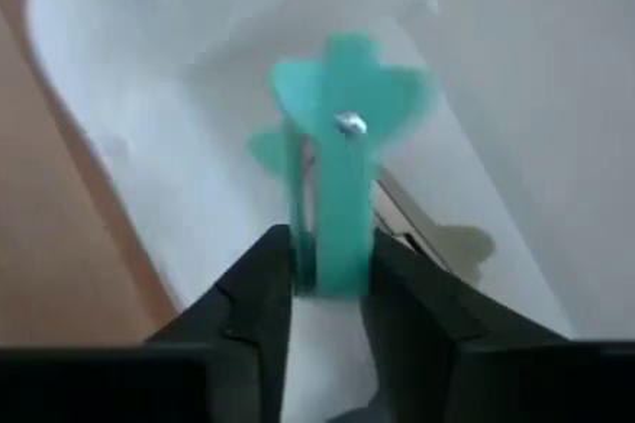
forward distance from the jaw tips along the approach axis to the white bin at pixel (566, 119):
1.8in
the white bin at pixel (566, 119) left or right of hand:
Right
